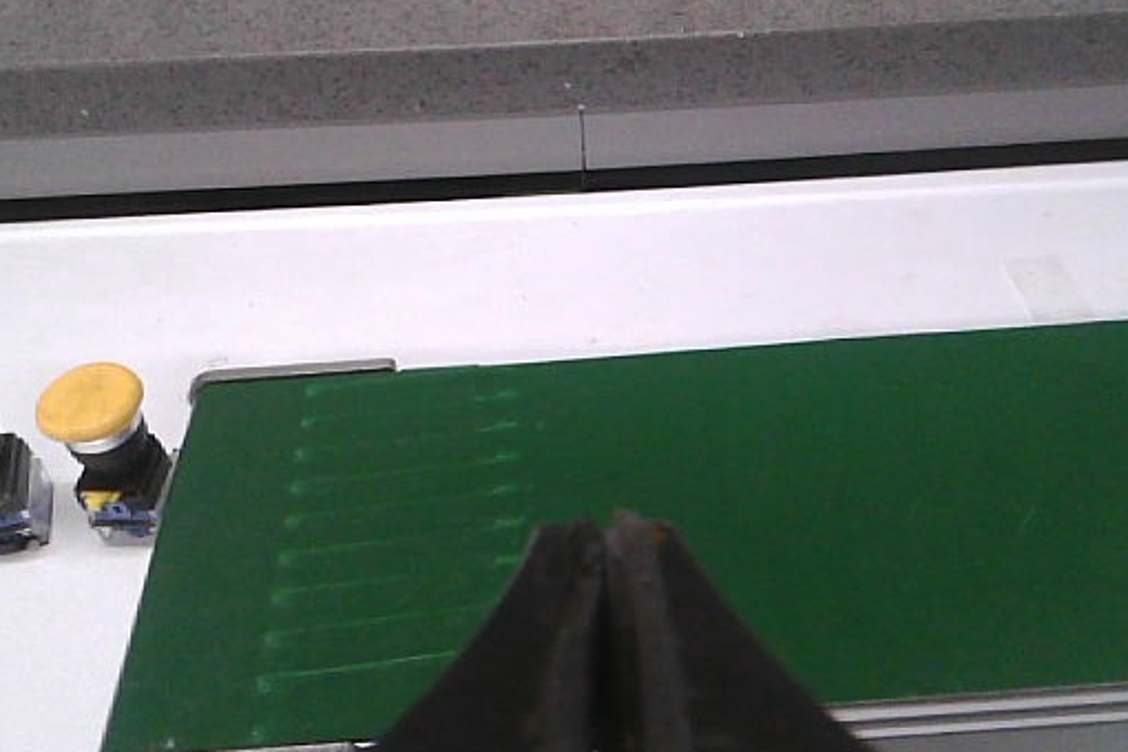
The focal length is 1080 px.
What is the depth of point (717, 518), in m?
0.369
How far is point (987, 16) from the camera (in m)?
0.535
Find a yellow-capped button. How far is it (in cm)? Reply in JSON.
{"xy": [91, 405], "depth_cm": 40.8}
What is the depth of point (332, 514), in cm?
37.7
